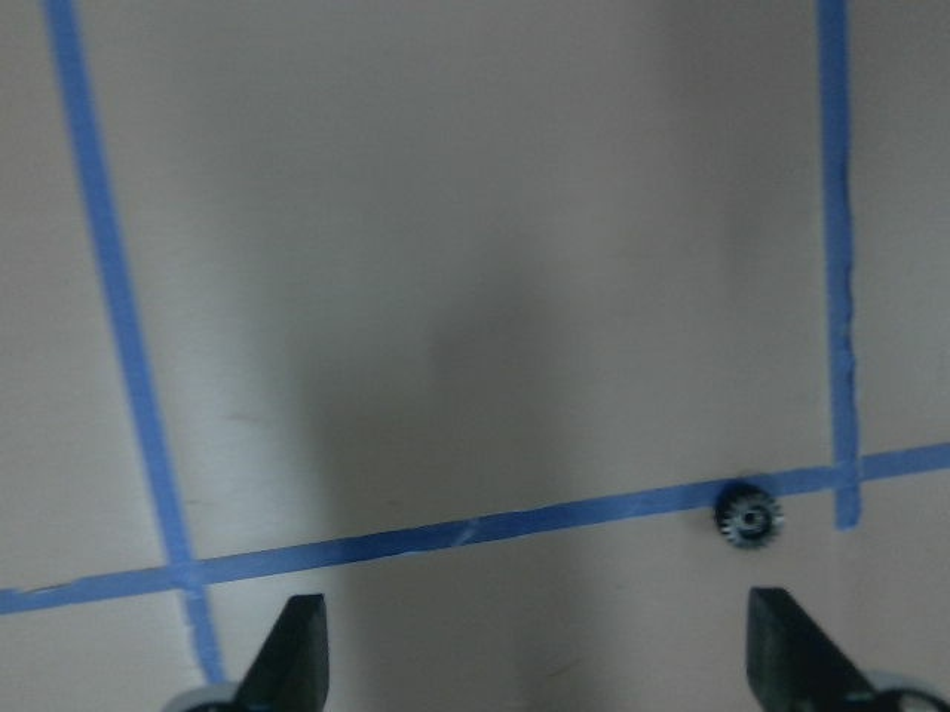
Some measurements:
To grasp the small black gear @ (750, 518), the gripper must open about 2.7 cm.
